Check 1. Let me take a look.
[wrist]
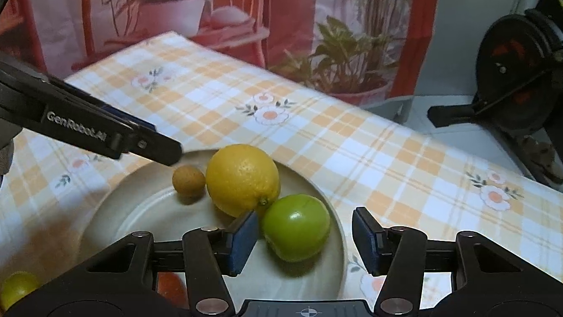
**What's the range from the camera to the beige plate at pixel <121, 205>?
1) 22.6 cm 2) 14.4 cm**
1

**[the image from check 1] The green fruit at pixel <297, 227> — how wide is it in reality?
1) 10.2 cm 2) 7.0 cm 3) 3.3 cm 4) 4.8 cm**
4

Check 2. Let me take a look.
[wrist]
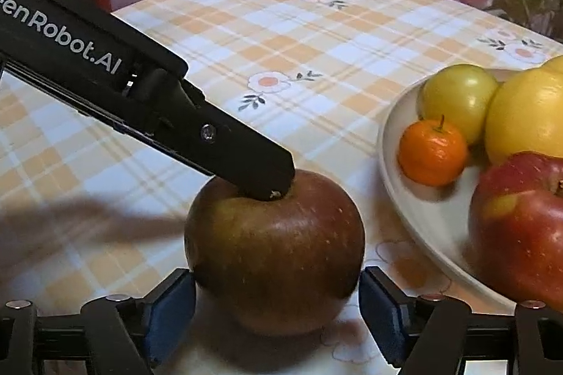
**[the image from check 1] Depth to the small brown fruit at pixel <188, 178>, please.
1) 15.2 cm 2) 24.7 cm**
2

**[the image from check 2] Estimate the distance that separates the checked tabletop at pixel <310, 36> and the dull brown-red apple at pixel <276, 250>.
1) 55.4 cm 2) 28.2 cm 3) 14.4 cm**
2

